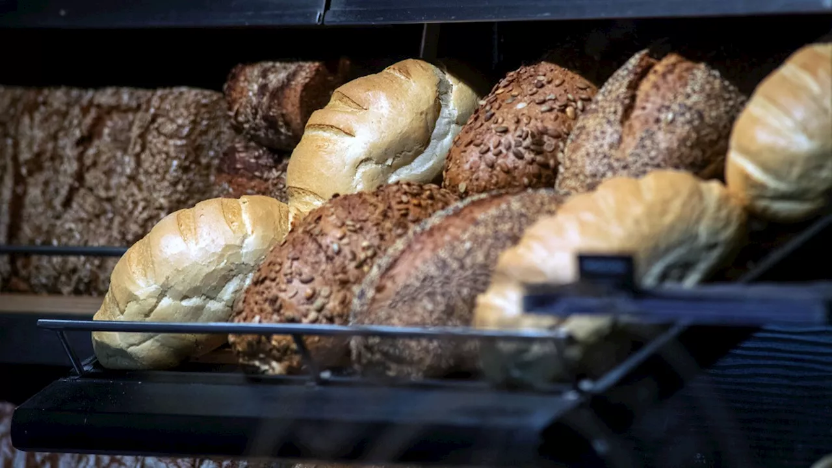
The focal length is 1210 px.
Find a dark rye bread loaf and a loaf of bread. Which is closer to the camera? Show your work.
Dark rye bread loaf: pixel (327, 270), depth ≈ 108.1 cm
Loaf of bread: pixel (606, 225), depth ≈ 90.9 cm
Compare the depths: 90.9 < 108.1
Closer to the camera: loaf of bread
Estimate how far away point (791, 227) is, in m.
0.949
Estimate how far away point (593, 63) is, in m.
1.179
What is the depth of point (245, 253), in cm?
115.0
